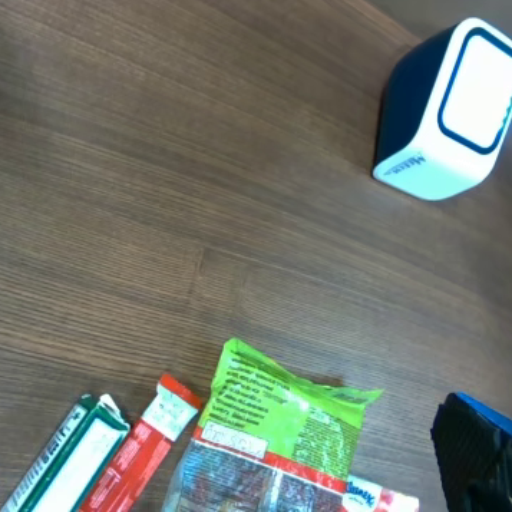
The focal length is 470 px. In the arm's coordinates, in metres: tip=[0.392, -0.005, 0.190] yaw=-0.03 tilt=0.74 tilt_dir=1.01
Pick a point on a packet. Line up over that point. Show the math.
Packet: pixel (270, 452)
Where the gripper would land: (60, 360)
Error right in the picture ≈ 0.137 m
Error up in the picture ≈ -0.061 m
Picture right, in the arm's axes = (cos(yaw), sin(yaw)) = (cos(-0.03), sin(-0.03)) = (1.000, -0.030)
Picture up, in the arm's axes = (-sin(yaw), cos(yaw)) = (0.030, 1.000)
Move = error right × picture right + error up × picture up = 0.137 × (1.000, -0.030) + (-0.061) × (0.030, 1.000) = (0.135, -0.065) m
Goal = tip + move = (0.392, -0.005) + (0.135, -0.065) = (0.527, -0.070) m
Length of the move = √(0.135² + (-0.065)²) = 0.150 m
Lined up already (within 0.02 m)? 0.150 ≥ 0.02, so no
